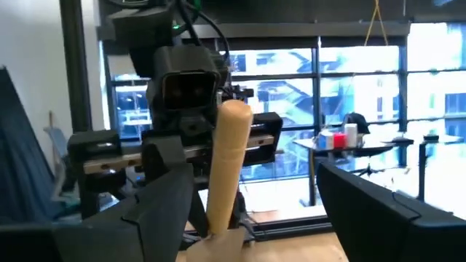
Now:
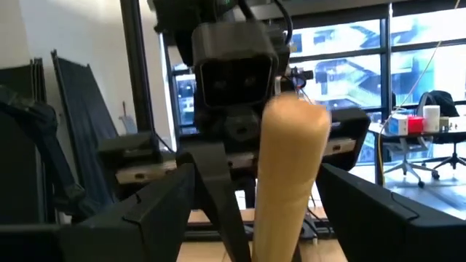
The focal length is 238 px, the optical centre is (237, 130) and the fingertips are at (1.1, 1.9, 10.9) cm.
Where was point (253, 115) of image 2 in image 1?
[201, 116]
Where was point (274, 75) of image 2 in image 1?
[217, 89]
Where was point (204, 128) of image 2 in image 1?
[163, 126]
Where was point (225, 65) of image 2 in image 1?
[180, 77]
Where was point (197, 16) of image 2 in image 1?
[152, 37]
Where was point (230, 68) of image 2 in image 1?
[184, 80]
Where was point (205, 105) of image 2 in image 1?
[164, 108]
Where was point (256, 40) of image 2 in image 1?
[204, 61]
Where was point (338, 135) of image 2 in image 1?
[263, 133]
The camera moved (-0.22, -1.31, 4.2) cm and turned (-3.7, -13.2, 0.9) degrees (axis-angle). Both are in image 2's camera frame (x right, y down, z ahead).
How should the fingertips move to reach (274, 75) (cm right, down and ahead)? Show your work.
Match in image 1: (217, 89)
Lens distortion: small
With the camera's turn undone = (217, 89) rotated by (3.7, 13.2, -0.9) degrees = (271, 72)
Shift in x = 271 - 274 = -3 px, too small to triangulate
Depth ≈ 15.6 cm
Right of the camera = (x - centre x) · depth / focal length = (274 - 237) · 15.6 / 238 = 2.4 cm
Down from the camera = (y - centre y) · depth / focal length = (75 - 130) · 15.6 / 238 = -3.6 cm
Offset = (right, down, depth) - fingertips = (2.4, -3.6, 15.6) - (1.1, 1.9, 10.9) = (1.3, -5.5, 4.7) cm
Between the fingers? no
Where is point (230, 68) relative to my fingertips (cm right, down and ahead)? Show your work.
Match in image 1: (184, 80)
Lens distortion: small
With the camera's turn undone = (184, 80) rotated by (3.7, 13.2, -0.9) degrees = (238, 65)
Shift in x = 238 - 230 = 8 px, too small to triangulate
Depth ≈ 14.4 cm
Right of the camera = (x - centre x) · depth / focal length = (230 - 237) · 14.4 / 238 = -0.4 cm
Down from the camera = (y - centre y) · depth / focal length = (68 - 130) · 14.4 / 238 = -3.8 cm
Offset = (right, down, depth) - fingertips = (-0.4, -3.8, 14.4) - (1.1, 1.9, 10.9) = (-1.5, -5.7, 3.5) cm
Between the fingers? no
